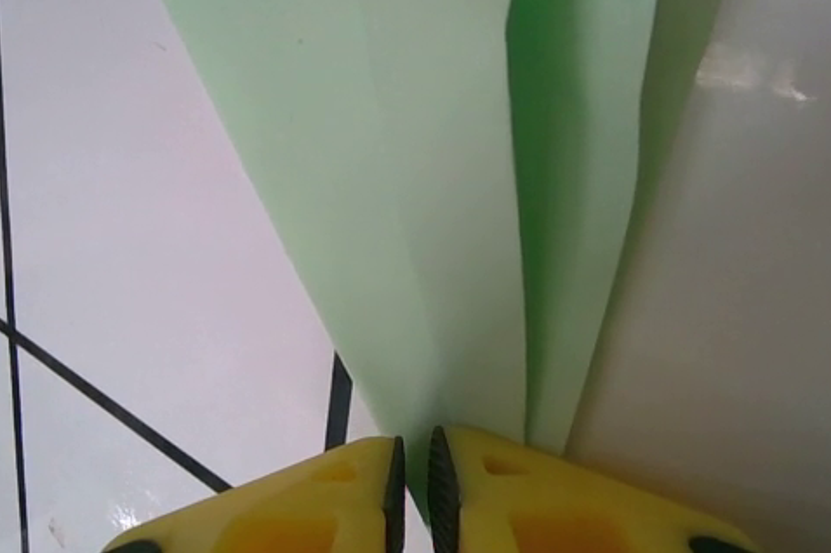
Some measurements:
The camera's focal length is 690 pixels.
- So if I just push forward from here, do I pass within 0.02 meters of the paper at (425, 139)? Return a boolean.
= False
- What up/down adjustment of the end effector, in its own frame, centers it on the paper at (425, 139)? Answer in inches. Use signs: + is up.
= 1.7
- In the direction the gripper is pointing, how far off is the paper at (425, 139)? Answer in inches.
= 0.4
